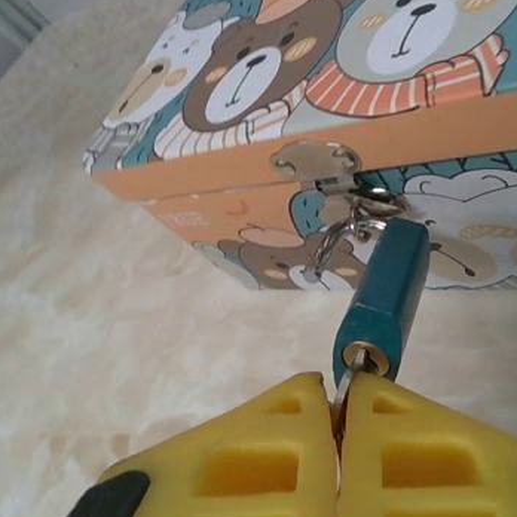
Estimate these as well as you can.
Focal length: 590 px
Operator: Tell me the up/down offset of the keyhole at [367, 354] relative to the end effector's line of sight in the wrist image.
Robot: Up 0.005 m.
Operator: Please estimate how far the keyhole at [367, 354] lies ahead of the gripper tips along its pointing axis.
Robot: 0.007 m.
